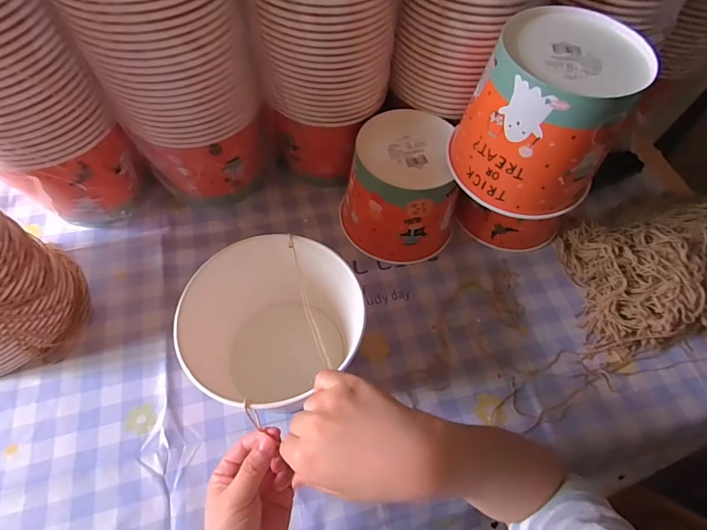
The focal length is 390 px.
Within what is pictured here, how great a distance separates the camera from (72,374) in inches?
17.76

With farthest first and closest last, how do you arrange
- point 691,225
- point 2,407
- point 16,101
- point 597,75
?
point 691,225 → point 2,407 → point 16,101 → point 597,75

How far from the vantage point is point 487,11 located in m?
0.38

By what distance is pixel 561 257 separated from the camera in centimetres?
55.1

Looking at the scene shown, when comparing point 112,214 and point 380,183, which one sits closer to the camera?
point 380,183

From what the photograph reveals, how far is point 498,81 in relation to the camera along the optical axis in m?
0.34

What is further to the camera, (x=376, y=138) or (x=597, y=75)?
(x=376, y=138)

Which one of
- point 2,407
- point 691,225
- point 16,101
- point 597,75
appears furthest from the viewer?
point 691,225

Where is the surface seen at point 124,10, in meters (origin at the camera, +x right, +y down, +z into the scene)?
(-0.179, -0.200, 0.310)

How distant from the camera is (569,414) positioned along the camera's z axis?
44.8cm

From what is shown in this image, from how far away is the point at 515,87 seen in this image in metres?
0.33

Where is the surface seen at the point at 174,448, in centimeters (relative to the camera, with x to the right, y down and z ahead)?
(-18.7, 19.3, 41.6)

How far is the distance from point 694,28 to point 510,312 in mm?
430

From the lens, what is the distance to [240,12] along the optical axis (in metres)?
0.38

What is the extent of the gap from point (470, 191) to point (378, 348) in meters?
0.21

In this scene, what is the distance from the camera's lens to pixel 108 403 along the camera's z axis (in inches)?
17.14

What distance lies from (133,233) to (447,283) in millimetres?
439

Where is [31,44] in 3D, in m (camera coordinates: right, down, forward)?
(-0.282, -0.194, 0.349)

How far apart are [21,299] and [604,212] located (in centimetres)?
76.7

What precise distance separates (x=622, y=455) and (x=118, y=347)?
0.61m

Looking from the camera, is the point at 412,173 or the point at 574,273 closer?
the point at 412,173

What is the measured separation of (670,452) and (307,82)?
632 mm

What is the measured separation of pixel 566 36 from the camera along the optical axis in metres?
0.36
